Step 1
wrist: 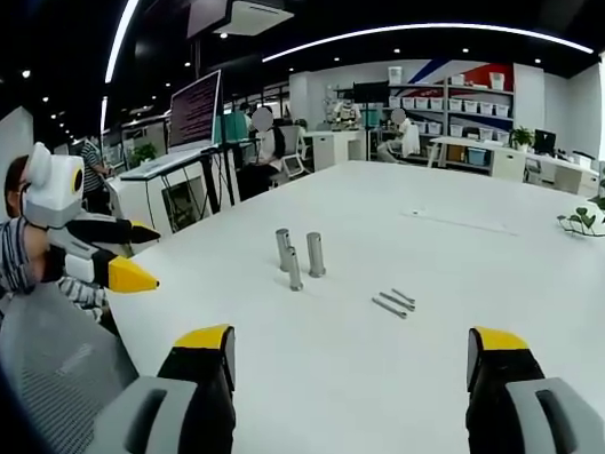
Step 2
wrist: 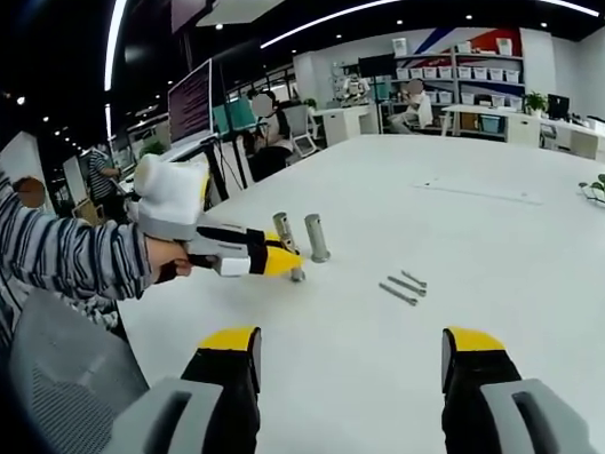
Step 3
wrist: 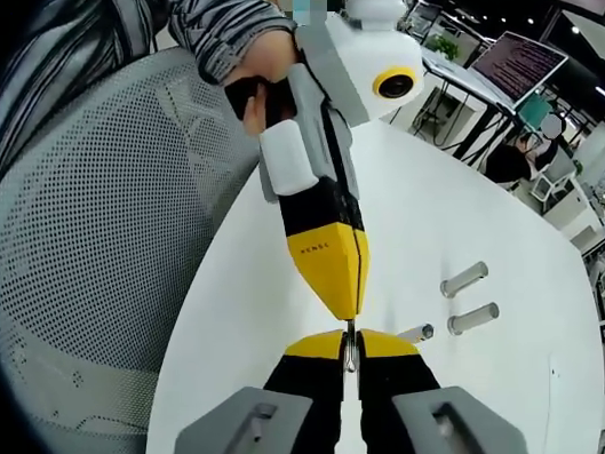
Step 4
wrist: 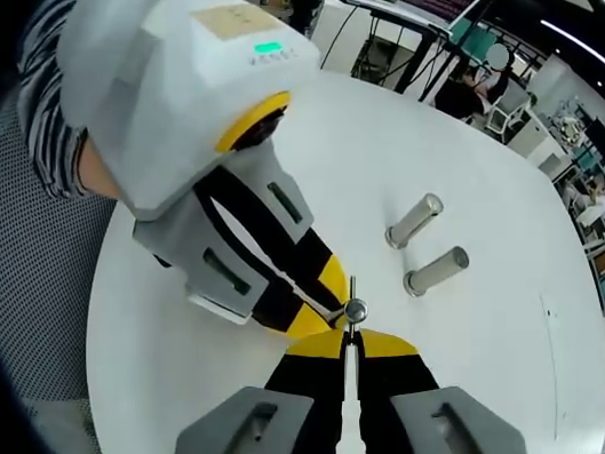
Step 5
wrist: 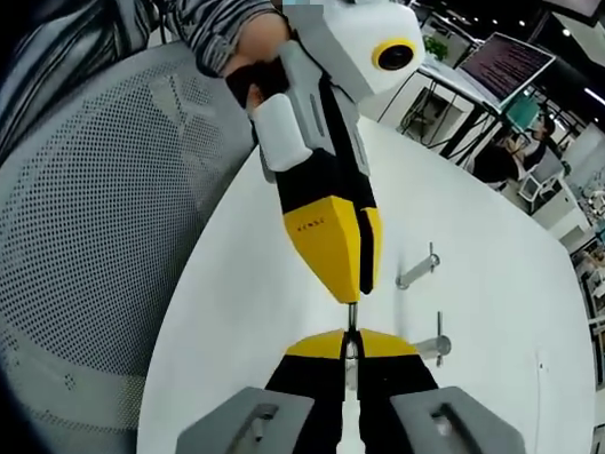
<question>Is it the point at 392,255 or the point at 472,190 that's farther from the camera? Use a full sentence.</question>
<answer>Looking at the point at 392,255 and the point at 472,190, the one further back is the point at 472,190.</answer>
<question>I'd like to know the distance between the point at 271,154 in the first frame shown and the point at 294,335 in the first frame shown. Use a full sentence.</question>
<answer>The straight-line distance between the point at 271,154 in the first frame shown and the point at 294,335 in the first frame shown is 96.3 inches.</answer>
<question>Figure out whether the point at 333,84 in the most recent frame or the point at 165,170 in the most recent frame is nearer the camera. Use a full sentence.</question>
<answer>The nearer to the camera, of the point at 165,170 in the most recent frame and the point at 333,84 in the most recent frame, is the point at 333,84 in the most recent frame.</answer>
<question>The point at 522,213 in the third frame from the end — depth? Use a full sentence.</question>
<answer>From the lens, the point at 522,213 in the third frame from the end is about 17.3 inches away.</answer>
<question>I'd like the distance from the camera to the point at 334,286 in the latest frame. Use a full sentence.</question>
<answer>The point at 334,286 in the latest frame has a depth from the camera of 4.4 inches.</answer>
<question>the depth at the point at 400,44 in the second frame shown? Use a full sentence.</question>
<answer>Along the camera's viewing axis, the point at 400,44 in the second frame shown is 154.4 inches out.</answer>
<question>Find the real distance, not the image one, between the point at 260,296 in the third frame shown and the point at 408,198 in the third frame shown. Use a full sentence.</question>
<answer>Measured in 3D, the distance from the point at 260,296 in the third frame shown to the point at 408,198 in the third frame shown is 10.1 inches.</answer>
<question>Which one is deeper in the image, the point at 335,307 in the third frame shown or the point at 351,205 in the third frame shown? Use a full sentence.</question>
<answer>Seen from the camera, of the point at 351,205 in the third frame shown and the point at 335,307 in the third frame shown the further one is the point at 351,205 in the third frame shown.</answer>
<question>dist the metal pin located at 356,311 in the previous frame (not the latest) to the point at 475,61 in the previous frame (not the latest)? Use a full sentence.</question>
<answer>The 3D distance between the metal pin located at 356,311 in the previous frame (not the latest) and the point at 475,61 in the previous frame (not the latest) comes to 71.4 inches.</answer>
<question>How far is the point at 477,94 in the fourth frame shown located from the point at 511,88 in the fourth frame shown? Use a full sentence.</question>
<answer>As the crow flies, the point at 477,94 in the fourth frame shown to the point at 511,88 in the fourth frame shown is 19.9 inches.</answer>
